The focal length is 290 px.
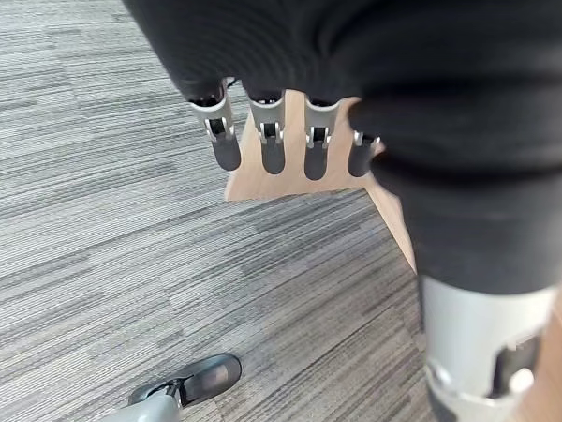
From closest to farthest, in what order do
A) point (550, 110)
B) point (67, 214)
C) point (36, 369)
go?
1. point (550, 110)
2. point (36, 369)
3. point (67, 214)

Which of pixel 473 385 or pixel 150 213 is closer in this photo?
pixel 473 385

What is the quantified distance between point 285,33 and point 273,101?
0.265 feet

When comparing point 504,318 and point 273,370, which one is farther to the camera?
point 273,370

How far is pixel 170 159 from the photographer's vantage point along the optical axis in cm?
58.6

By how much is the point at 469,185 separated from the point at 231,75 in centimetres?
6.7

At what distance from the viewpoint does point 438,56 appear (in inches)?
2.02

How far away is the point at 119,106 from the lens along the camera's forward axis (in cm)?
59.4

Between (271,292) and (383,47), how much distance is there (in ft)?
1.740

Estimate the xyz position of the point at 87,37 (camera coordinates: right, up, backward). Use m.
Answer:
(-0.392, 0.350, -0.624)

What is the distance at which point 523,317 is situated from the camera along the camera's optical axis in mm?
64

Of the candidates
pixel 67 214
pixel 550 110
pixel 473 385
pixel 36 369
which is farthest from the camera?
pixel 67 214

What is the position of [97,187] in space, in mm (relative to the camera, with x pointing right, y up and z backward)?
(-326, 42, -532)

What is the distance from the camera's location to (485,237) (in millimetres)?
60

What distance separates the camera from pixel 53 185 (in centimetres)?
51.5

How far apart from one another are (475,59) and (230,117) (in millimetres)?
113

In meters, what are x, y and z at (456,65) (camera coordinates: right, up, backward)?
(0.029, 0.024, -0.051)

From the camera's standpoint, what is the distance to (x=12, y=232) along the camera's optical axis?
47.1cm

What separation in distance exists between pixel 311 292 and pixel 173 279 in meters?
0.261

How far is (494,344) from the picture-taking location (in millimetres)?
68

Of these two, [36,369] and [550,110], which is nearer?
[550,110]

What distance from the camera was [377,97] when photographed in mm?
65

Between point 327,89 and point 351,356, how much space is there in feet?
1.893
